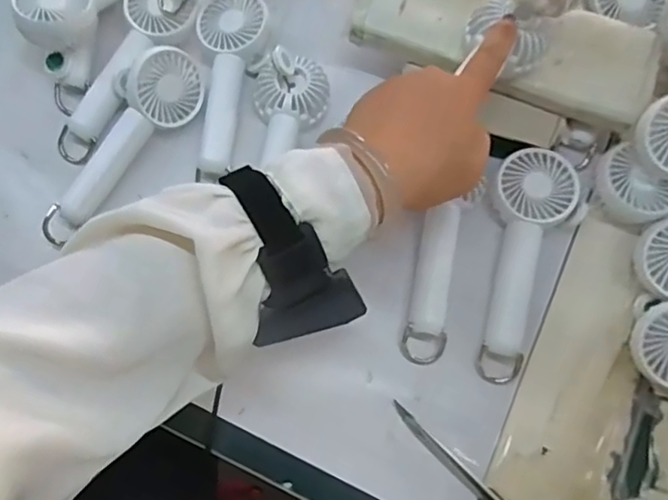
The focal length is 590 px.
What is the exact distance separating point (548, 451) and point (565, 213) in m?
0.163

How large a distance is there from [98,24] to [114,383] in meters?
0.298

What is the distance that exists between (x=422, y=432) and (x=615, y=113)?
25.9cm

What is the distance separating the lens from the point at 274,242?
0.311m

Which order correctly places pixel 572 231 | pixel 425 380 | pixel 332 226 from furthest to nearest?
pixel 572 231 → pixel 425 380 → pixel 332 226

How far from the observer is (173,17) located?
1.473 feet

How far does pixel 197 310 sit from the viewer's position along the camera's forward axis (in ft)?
1.012

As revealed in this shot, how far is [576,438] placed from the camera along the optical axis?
415 mm

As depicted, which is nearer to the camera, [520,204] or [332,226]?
[332,226]

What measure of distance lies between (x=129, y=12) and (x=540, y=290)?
0.379m

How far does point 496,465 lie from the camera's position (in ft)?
1.338

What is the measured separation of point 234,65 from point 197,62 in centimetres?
4.1

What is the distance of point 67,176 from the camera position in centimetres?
43.4

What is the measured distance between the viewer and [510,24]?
0.402 m

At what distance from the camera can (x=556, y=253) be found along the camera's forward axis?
457 millimetres

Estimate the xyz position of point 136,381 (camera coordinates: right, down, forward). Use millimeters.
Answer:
(-102, 68, 295)

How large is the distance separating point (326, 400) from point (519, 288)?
0.156 m

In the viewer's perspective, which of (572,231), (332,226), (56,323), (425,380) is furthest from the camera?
(572,231)

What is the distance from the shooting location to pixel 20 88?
17.57 inches

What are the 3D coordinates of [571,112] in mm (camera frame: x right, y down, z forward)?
(166, -98, 442)

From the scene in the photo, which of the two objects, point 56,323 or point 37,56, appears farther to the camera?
point 37,56

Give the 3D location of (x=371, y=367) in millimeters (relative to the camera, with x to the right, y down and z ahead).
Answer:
(25, 83, 420)

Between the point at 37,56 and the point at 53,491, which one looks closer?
the point at 53,491
